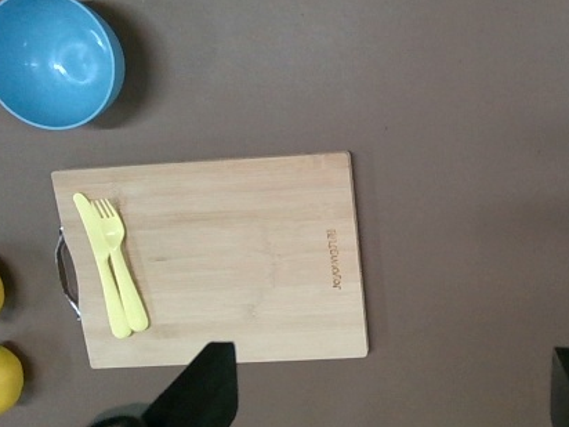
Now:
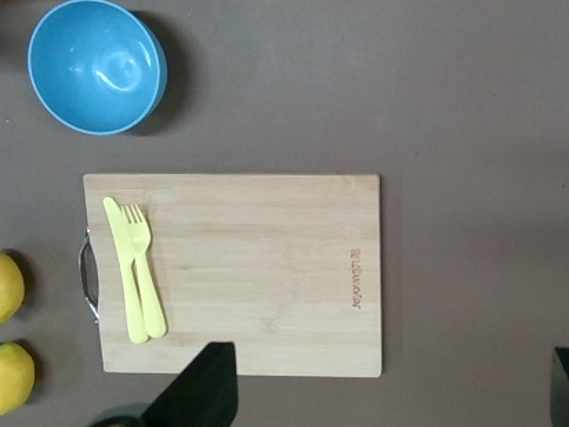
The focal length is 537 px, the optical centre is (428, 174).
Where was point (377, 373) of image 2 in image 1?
[363, 353]
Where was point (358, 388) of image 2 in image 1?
[345, 370]
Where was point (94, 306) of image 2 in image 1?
[75, 303]
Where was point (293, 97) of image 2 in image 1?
[255, 78]
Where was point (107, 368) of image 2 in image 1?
[93, 365]
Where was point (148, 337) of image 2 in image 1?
[131, 332]
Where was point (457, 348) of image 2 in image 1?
[443, 322]
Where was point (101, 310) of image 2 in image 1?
[82, 307]
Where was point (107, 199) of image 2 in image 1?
[76, 195]
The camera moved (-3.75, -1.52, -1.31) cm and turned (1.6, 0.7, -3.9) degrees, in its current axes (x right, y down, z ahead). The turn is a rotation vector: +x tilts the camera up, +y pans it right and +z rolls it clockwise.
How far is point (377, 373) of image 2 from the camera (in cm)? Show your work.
Same point in image 1: (363, 353)
Lens distortion: small
With the camera's turn undone = (363, 353) rotated by (-1.6, -0.7, 3.9) degrees = (343, 365)
Disparity in x = 343 - 377 = -34 px
Pixels from centre = 343 - 428 = -85 px
Depth = (focal length × move right - pixels from centre × move ahead) / disparity = (537 × (-3.75) - (-85) × (-1.31)) / (-34) = (-2013.75 - 111.35) / (-34) = -2125.1 / (-34) = 62.5 cm
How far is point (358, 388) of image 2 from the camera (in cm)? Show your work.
Same point in image 1: (345, 370)
Lens distortion: small
With the camera's turn undone = (345, 370) rotated by (-1.6, -0.7, 3.9) degrees = (324, 381)
Disparity in x = 324 - 358 = -34 px
Pixels from centre = 324 - 428 = -104 px
Depth = (focal length × move right - pixels from centre × move ahead) / disparity = (537 × (-3.75) - (-104) × (-1.31)) / (-34) = (-2013.75 - 136.24) / (-34) = -2149.99 / (-34) = 63.2 cm
